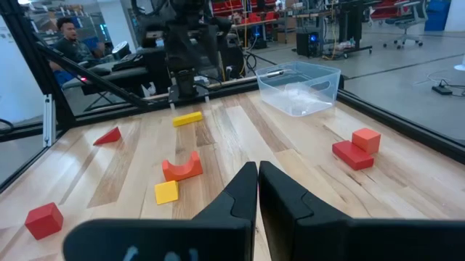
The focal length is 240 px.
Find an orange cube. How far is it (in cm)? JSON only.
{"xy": [365, 137], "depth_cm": 36.9}
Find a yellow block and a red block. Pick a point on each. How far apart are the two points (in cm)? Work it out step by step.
Yellow block: pixel (167, 195), depth ≈ 34.7 cm
Red block: pixel (44, 220), depth ≈ 30.7 cm
Gap in the image plane ≈ 15.3 cm
Depth gap = 34.7 - 30.7 = 4.0 cm
Straight-line distance = √(gap in the image plane² + depth gap²) = √(15.3² + 4.0²) = 15.8 cm
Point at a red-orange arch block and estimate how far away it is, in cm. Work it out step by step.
Location: (176, 172)
Edges: (163, 173), (200, 161)
Size in pixels = √((200 - 163)² + (173 - 161)²) = 39 px
Real size ≈ 6.1 cm
Depth = focal length · real size / size in pixels = 240 · 6.1 / 39 = 37.5 cm
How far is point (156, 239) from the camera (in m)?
0.034
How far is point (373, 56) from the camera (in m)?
4.794
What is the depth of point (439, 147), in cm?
35.6
